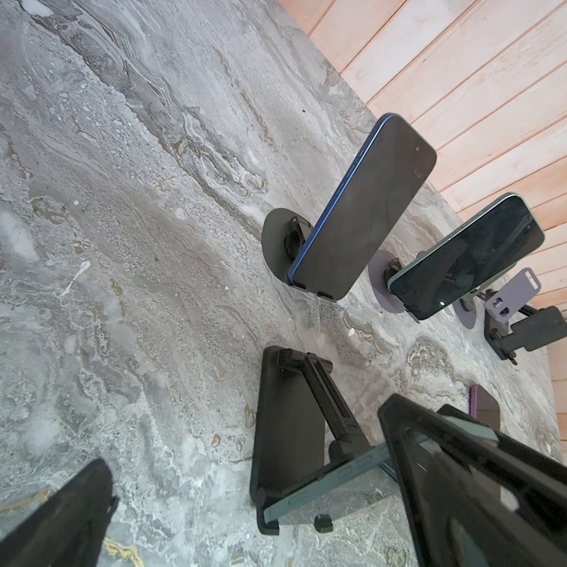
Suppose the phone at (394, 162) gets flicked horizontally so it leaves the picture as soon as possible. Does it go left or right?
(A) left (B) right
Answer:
(B)
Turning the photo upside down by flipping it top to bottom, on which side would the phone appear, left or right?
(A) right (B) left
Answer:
(A)
